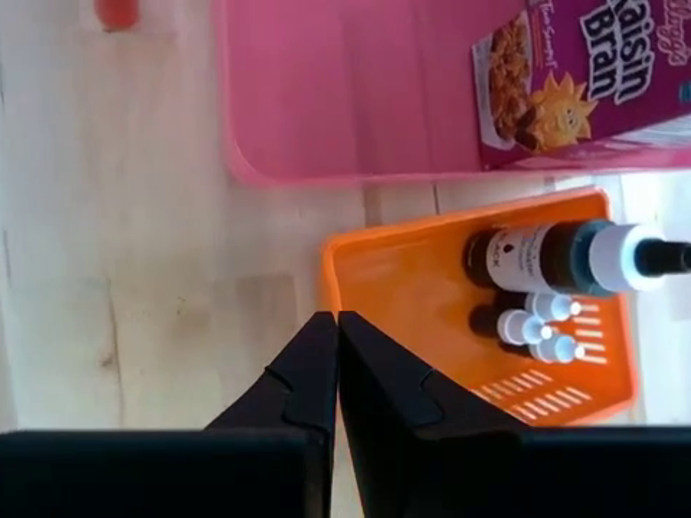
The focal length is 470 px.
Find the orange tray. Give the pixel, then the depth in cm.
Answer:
(419, 288), 26.6 cm

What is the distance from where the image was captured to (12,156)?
0.193 meters

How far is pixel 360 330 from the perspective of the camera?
95 millimetres

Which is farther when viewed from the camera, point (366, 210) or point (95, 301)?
point (366, 210)

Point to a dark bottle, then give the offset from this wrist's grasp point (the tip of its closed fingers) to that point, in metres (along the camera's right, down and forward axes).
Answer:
(534,258), offset (0.086, -0.018, 0.114)

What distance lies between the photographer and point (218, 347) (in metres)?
0.227

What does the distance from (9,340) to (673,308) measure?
0.400m

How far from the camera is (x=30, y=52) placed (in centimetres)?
19.6

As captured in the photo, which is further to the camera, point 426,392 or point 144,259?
point 144,259

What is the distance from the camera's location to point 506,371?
286mm

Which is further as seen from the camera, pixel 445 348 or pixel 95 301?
pixel 445 348

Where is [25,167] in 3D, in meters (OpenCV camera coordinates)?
(-0.142, -0.041, 0.195)

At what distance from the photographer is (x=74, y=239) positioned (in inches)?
7.99

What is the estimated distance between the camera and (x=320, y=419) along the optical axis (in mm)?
61

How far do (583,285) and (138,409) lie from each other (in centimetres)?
20.6

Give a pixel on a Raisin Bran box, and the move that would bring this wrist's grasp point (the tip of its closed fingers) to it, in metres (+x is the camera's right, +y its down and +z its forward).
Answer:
(592, 65), offset (0.104, -0.100, 0.099)

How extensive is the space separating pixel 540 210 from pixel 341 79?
0.397 feet

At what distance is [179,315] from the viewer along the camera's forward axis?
0.220m

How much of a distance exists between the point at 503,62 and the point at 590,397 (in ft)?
0.592

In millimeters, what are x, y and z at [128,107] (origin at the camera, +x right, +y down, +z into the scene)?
(-102, -71, 212)
